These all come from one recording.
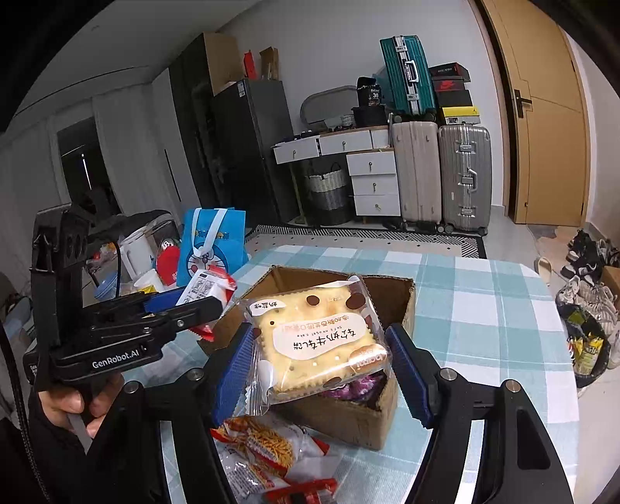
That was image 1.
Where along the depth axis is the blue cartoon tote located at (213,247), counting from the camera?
677 millimetres.

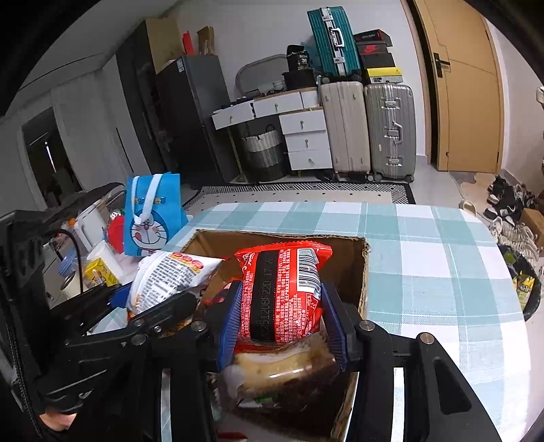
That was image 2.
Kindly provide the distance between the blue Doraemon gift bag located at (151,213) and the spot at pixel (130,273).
roughly 250 millimetres

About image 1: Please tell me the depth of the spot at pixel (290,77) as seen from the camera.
It's roughly 2289 millimetres from the lens.

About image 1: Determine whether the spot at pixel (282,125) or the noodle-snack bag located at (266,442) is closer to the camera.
The noodle-snack bag located at (266,442) is nearer.

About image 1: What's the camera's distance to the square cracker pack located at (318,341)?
Looks like 120 millimetres.

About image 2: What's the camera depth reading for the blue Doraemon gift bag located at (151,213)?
That's 551 millimetres.

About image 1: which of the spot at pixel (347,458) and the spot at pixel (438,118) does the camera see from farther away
The spot at pixel (438,118) is more distant.

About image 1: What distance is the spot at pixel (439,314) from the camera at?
360 millimetres from the camera.

